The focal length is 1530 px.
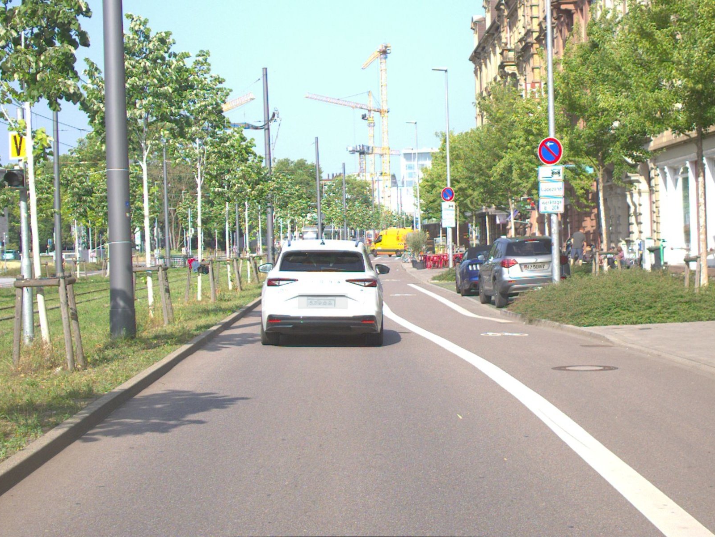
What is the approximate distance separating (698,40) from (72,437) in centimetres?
1744

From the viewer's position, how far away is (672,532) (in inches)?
321

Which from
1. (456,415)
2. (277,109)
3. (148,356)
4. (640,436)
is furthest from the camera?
(277,109)

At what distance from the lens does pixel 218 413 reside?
13.6 m

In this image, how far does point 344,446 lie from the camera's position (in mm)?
11447

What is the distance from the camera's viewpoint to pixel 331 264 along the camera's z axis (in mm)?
21668

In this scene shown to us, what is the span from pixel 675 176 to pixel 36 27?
38.9 meters

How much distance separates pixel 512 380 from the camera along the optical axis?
55.1 feet

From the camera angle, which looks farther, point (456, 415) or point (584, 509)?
point (456, 415)

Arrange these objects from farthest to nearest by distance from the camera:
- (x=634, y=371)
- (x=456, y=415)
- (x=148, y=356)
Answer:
(x=148, y=356)
(x=634, y=371)
(x=456, y=415)

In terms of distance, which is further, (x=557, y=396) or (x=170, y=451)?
(x=557, y=396)

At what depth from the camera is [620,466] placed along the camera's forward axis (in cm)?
1037

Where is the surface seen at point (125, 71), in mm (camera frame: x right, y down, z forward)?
(-3431, -2891, 22591)

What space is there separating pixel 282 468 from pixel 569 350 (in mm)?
11768

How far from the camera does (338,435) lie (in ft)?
39.9

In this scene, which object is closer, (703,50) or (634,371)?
(634,371)

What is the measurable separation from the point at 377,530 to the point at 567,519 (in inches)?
43.6

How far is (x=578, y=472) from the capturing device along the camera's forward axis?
400 inches

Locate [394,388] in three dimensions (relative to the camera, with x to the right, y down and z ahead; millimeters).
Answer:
(387, 1241, 15965)

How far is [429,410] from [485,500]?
15.5ft

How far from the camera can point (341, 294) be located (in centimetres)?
2164

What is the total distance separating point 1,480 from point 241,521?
1729mm

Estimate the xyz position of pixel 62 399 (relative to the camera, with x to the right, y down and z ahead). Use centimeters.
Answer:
(-271, 119, 1403)
